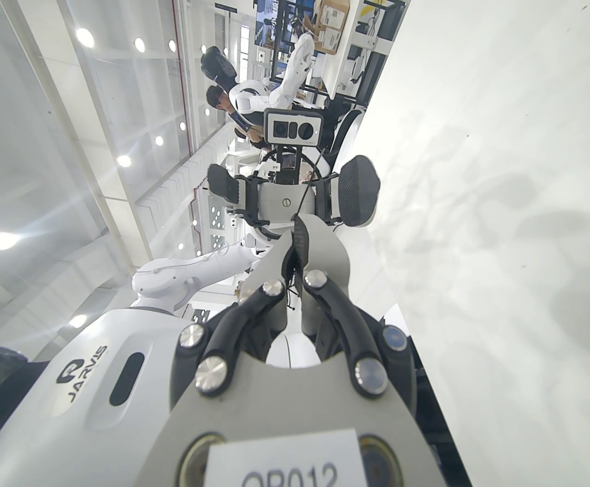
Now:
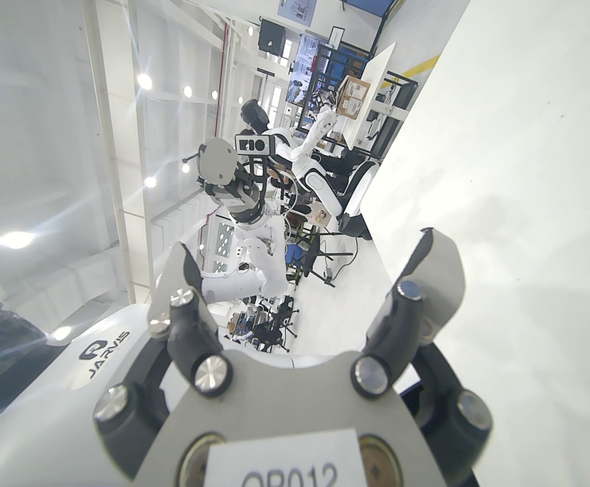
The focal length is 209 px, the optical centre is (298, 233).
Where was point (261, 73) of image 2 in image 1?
[221, 10]
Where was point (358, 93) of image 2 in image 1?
[335, 21]
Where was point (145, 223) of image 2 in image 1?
[130, 207]
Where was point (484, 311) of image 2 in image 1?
[477, 302]
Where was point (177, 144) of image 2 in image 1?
[143, 113]
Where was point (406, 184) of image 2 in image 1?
[391, 142]
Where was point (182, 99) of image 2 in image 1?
[135, 56]
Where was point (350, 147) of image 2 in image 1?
[332, 96]
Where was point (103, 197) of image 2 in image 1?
[77, 185]
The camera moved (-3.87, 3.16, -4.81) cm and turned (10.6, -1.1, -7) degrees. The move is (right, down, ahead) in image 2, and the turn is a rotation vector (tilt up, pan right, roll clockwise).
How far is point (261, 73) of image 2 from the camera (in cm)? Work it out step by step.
Same point in image 1: (221, 10)
Lens distortion: too large to triangulate
Estimated depth ≈ 522.7 cm
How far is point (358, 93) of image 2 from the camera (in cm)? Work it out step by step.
Same point in image 1: (335, 21)
Lens distortion: small
With the camera's turn undone = (335, 21) rotated by (-10.6, 1.1, 7) degrees = (353, 92)
Parallax in x = 353 - 358 = -5 px, too small to triangulate
Estimated depth ≈ 147.1 cm
